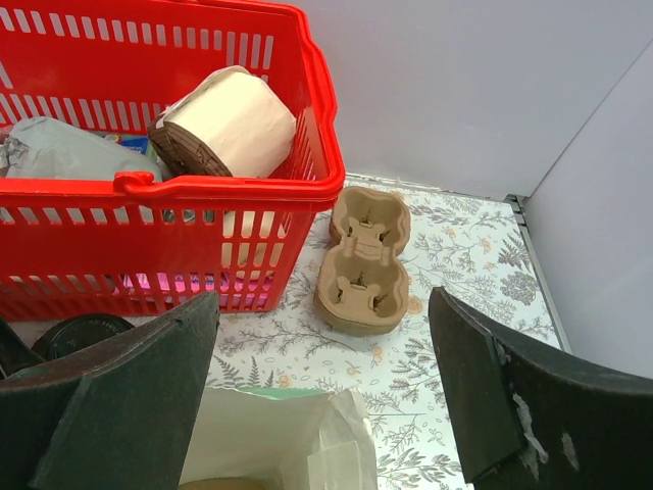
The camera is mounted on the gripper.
In this image, the depth of the spot at (496, 183) is roughly 70 cm.
In this image, the depth of the spot at (495, 457) is roughly 9 cm.
In this image, the depth of the spot at (346, 43) is roughly 53 cm.
In this image, the depth of the spot at (569, 15) is roughly 49 cm.
In this image, the depth of the spot at (457, 156) is roughly 66 cm.
In this image, the depth of the spot at (413, 195) is roughly 67 cm.
The distance from the spot at (457, 156) to the spot at (413, 195) is 10 cm.
Measured in 3D, the distance from the spot at (495, 457) to the spot at (514, 234) is 63 cm.
